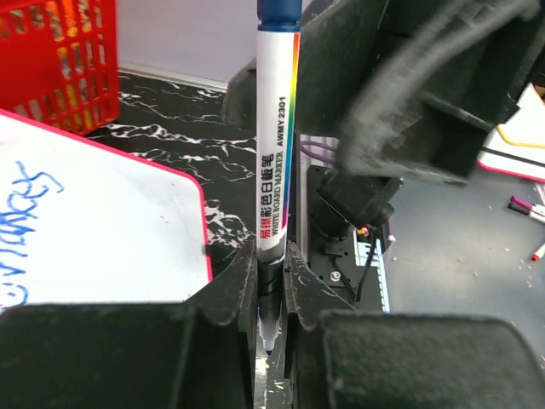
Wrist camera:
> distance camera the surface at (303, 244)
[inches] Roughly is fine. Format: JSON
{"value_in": 19}
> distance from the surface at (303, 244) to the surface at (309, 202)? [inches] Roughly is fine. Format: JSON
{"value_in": 3}
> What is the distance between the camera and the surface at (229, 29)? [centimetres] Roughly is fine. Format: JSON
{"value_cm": 55}
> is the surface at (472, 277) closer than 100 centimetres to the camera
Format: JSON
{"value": true}
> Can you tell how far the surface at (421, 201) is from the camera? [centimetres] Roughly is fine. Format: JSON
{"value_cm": 57}
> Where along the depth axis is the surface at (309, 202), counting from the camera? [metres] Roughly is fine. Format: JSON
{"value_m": 0.51}
